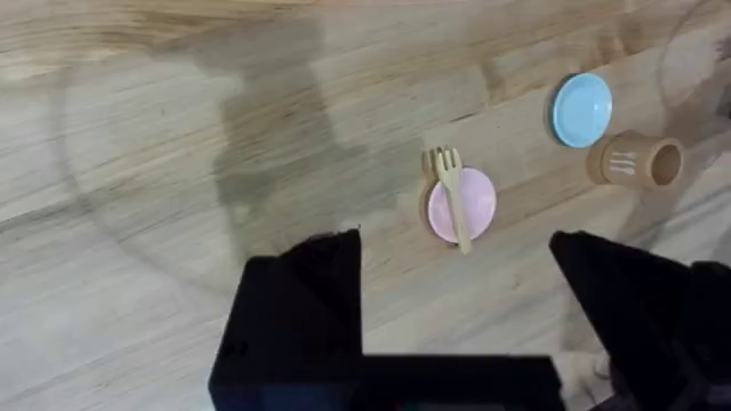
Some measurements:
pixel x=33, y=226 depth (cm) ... 32.7
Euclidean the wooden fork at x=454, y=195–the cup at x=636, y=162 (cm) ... 20.7
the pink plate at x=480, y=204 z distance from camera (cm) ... 44.4
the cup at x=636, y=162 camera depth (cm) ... 45.0
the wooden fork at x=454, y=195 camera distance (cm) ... 42.9
